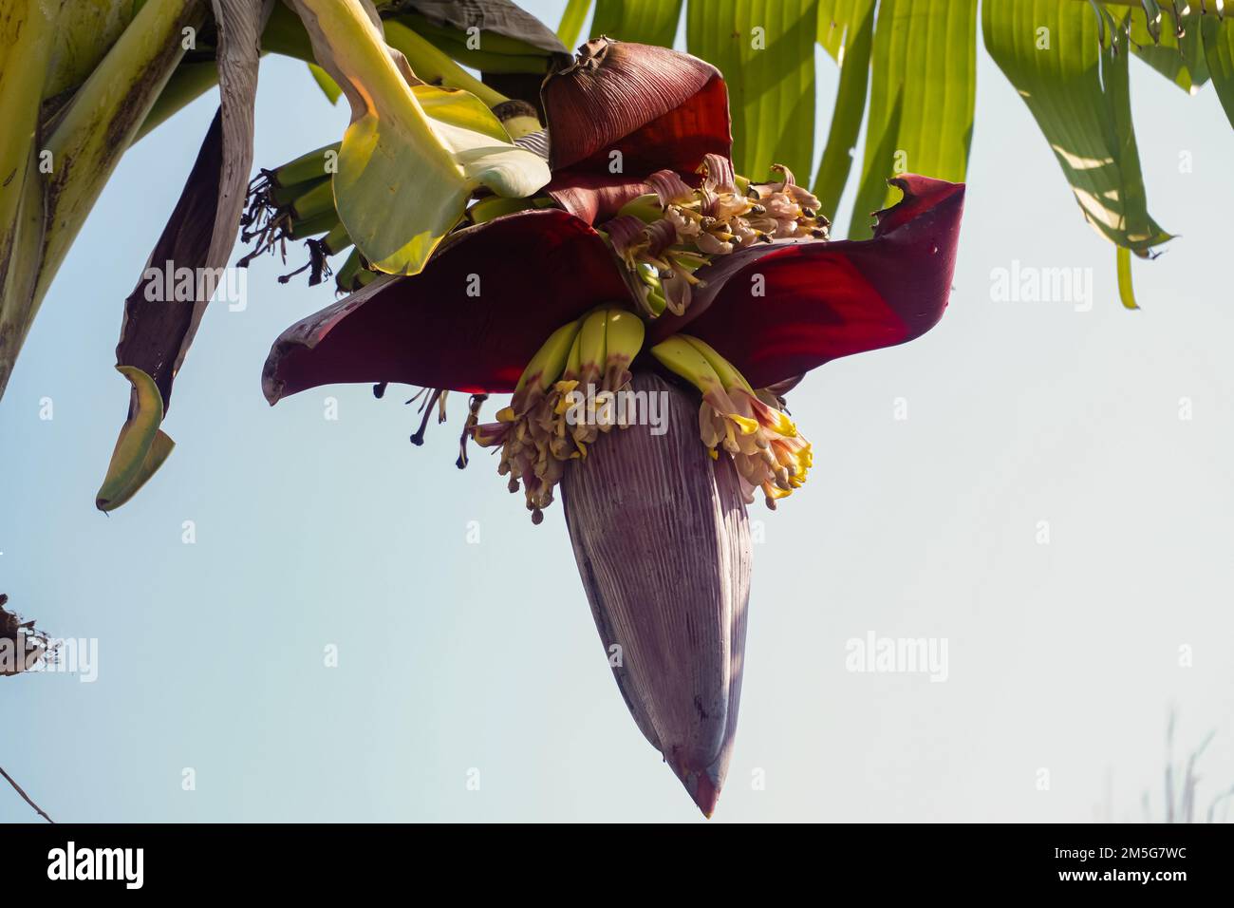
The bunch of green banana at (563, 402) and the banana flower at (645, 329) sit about 7.4 cm from each other.
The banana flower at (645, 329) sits 93.8 cm from the camera.
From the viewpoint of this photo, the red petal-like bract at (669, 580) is 86.4 cm away.
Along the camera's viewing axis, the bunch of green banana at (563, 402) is 89.3 cm out.
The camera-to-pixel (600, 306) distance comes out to 94.0 cm.
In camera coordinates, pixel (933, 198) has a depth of 90.0 cm.
